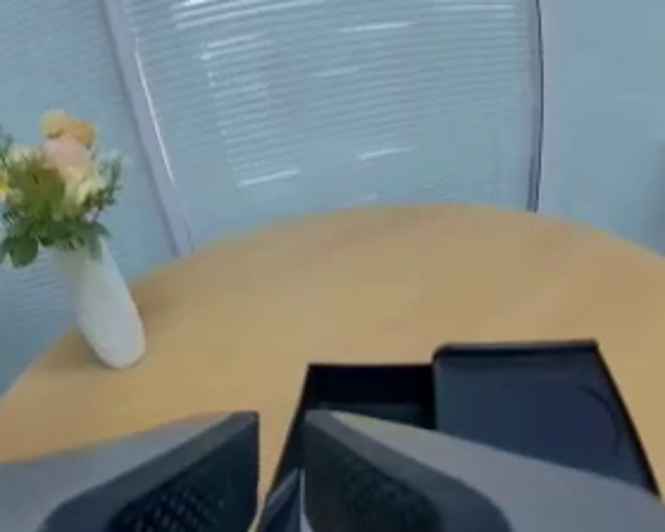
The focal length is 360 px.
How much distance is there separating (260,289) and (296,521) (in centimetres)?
36.4

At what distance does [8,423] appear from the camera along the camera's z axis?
13.07 inches

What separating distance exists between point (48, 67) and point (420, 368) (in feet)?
2.92

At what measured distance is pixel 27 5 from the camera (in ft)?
1.57

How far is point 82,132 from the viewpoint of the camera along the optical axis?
31.8 centimetres

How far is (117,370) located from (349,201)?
0.69 meters

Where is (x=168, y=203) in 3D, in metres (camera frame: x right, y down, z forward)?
(-0.387, -0.145, 0.781)

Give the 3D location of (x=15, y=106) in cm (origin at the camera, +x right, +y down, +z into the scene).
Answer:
(-70.1, -35.2, 56.7)

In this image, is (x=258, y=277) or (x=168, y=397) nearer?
(x=168, y=397)

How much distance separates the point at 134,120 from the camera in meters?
0.68

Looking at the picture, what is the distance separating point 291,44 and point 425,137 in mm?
426

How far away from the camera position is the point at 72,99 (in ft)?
2.00

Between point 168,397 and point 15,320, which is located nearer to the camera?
point 168,397

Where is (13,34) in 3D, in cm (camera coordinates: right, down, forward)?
(-67.7, -49.7, 49.6)

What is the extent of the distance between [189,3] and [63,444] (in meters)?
0.82

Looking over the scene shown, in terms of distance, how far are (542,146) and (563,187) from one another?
20.1cm

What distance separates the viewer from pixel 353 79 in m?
0.80

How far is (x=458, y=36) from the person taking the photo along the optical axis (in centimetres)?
82.1

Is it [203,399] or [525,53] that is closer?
[203,399]

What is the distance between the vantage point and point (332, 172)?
892mm

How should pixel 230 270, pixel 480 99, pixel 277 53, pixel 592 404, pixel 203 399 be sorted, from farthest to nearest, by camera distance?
1. pixel 480 99
2. pixel 277 53
3. pixel 230 270
4. pixel 203 399
5. pixel 592 404

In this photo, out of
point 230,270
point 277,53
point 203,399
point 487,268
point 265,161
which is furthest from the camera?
point 265,161

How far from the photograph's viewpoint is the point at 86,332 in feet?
1.26
